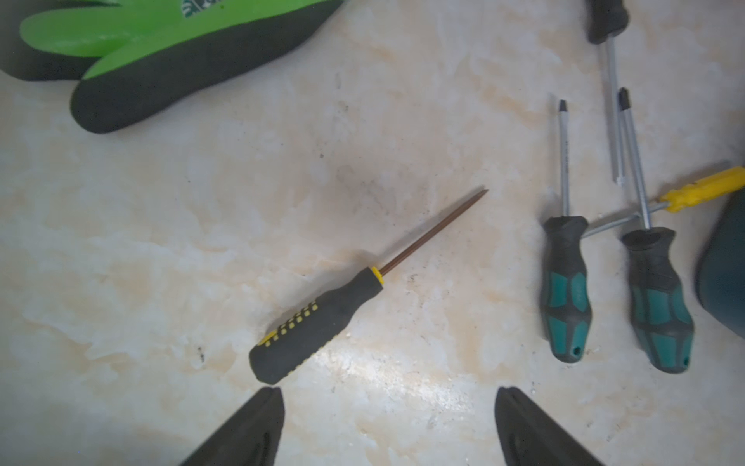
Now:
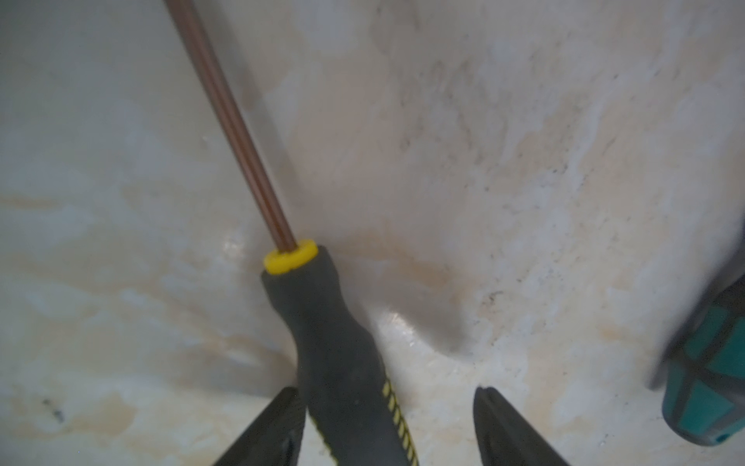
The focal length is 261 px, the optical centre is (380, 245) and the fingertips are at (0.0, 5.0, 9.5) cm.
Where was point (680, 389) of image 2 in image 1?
[547, 327]
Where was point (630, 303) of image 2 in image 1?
[497, 276]
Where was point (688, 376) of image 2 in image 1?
[547, 316]
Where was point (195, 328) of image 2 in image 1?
[269, 303]
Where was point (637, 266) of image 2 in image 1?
[489, 254]
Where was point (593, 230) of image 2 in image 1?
[455, 237]
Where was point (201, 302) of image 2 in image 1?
[274, 288]
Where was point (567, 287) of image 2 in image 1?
[453, 269]
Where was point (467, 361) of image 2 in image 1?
[409, 319]
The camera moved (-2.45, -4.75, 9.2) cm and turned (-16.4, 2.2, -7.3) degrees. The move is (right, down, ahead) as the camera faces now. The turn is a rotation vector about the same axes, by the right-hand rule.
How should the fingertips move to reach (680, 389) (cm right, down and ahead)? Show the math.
Same point in image 1: (547, 327)
Lens distortion: small
With the camera's turn undone = (547, 327) rotated by (16.4, -2.2, 7.3) degrees = (518, 267)
Shift in x = 518 - 680 = -162 px
Pixels from centre = 518 - 380 = 138 px
Depth = (focal length * move right - pixels from centre * move ahead) / shift = (261 * (-2.45) - 138 * 9.2) / (-162) = (-639.45 - 1269.6) / (-162) = -1909.05 / (-162) = 11.8 cm
Right of the camera ~ 13.6 cm
Down from the camera ~ 6.1 cm
From the fingertips = (right, down, depth) - fingertips = (13.6, 6.1, 11.8) - (0.0, 5.0, 9.5) = (13.6, 1.1, 2.3) cm
Between the fingers? no
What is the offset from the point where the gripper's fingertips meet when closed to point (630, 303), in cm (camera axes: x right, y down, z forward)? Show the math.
Same point in image 1: (497, 276)
Lens distortion: small
With the camera's turn undone = (497, 276) rotated by (16.4, -2.2, 7.3) degrees = (485, 215)
Shift in x = 485 - 630 = -145 px
Pixels from centre = 485 - 380 = 105 px
Depth = (focal length * move right - pixels from centre * move ahead) / shift = (261 * (-2.45) - 105 * 9.2) / (-145) = (-639.45 - 966) / (-145) = -1605.45 / (-145) = 11.1 cm
Right of the camera ~ 10.6 cm
Down from the camera ~ 2.2 cm
From the fingertips = (right, down, depth) - fingertips = (10.6, 2.2, 11.1) - (0.0, 5.0, 9.5) = (10.6, -2.8, 1.6) cm
Between the fingers? no
